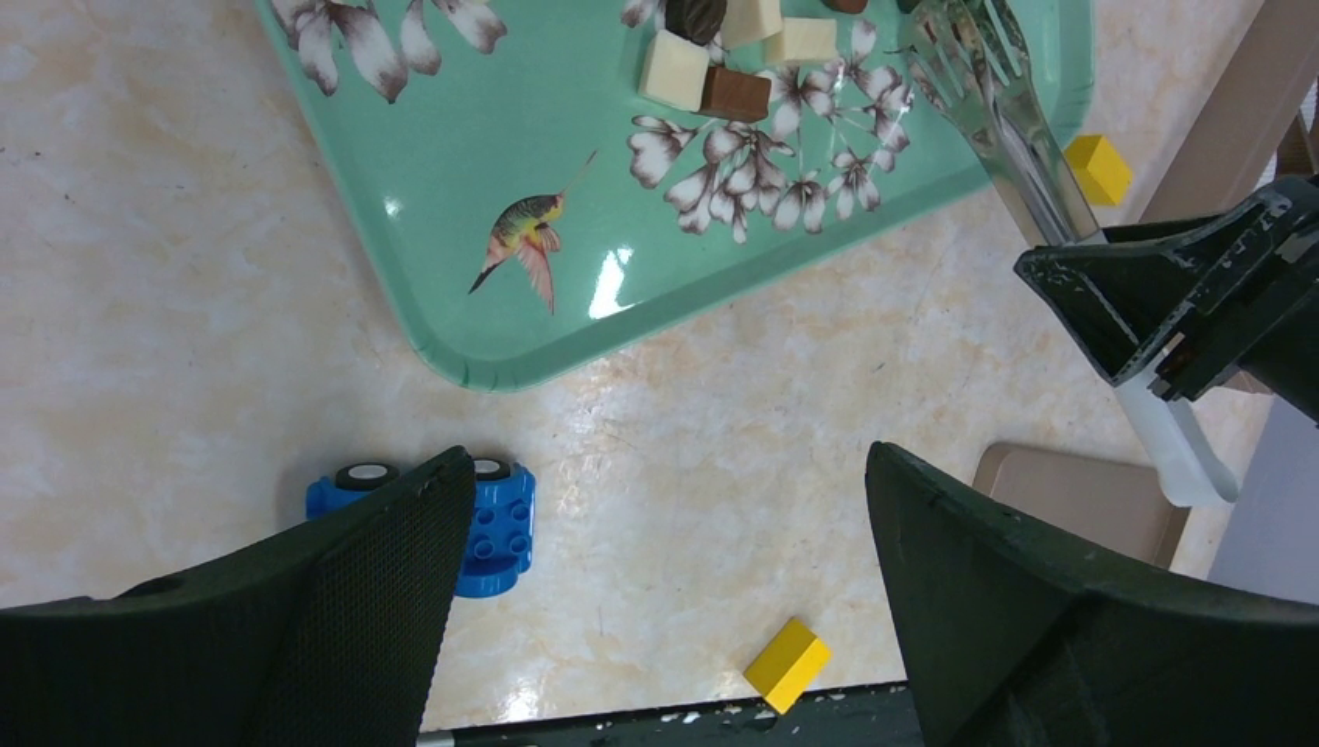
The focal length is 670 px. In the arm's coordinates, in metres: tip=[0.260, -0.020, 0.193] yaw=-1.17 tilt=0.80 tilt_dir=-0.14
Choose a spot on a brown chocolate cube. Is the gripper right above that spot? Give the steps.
Brown chocolate cube: pixel (734, 97)
Spot straight below the gripper: (487, 346)
Error right in the picture ~ 0.114 m
Error up in the picture ~ 0.112 m
Picture right, in the arm's axes = (cos(yaw), sin(yaw)) = (cos(-1.17), sin(-1.17)) = (0.390, -0.921)
Picture up, in the arm's axes = (-sin(yaw), cos(yaw)) = (0.921, 0.390)
Move = error right * picture right + error up * picture up = 0.114 * (0.390, -0.921) + 0.112 * (0.921, 0.390) = (0.148, -0.061) m
Goal = tip + move = (0.260, -0.020) + (0.148, -0.061) = (0.408, -0.081) m
Distance to move = sqrt(0.148**2 + (-0.061)**2) = 0.160 m
Lined up (within 0.02 m)? 0.160 >= 0.02, so no
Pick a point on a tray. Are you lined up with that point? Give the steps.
Tray: pixel (464, 94)
Spot straight below the gripper: (487, 346)
Error right in the picture ~ -0.007 m
Error up in the picture ~ 0.105 m
Picture right, in the arm's axes = (cos(yaw), sin(yaw)) = (cos(-1.17), sin(-1.17)) = (0.390, -0.921)
Picture up, in the arm's axes = (-sin(yaw), cos(yaw)) = (0.921, 0.390)
Move = error right * picture right + error up * picture up = -0.007 * (0.390, -0.921) + 0.105 * (0.921, 0.390) = (0.094, 0.047) m
Goal = tip + move = (0.260, -0.020) + (0.094, 0.047) = (0.354, 0.027) m
Distance to move = sqrt(0.094**2 + 0.047**2) = 0.105 m
Lined up (within 0.02 m)? 0.105 >= 0.02, so no
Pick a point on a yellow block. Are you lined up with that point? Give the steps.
Yellow block: pixel (789, 662)
Spot straight below the gripper: (487, 346)
Error right in the picture ~ 0.175 m
Error up in the picture ~ -0.213 m
Picture right, in the arm's axes = (cos(yaw), sin(yaw)) = (cos(-1.17), sin(-1.17)) = (0.390, -0.921)
Picture up, in the arm's axes = (-sin(yaw), cos(yaw)) = (0.921, 0.390)
Move = error right * picture right + error up * picture up = 0.175 * (0.390, -0.921) + (-0.213) * (0.921, 0.390) = (-0.128, -0.244) m
Goal = tip + move = (0.260, -0.020) + (-0.128, -0.244) = (0.132, -0.264) m
Distance to move = sqrt((-0.128)**2 + (-0.244)**2) = 0.276 m
Lined up (within 0.02 m)? 0.276 >= 0.02, so no
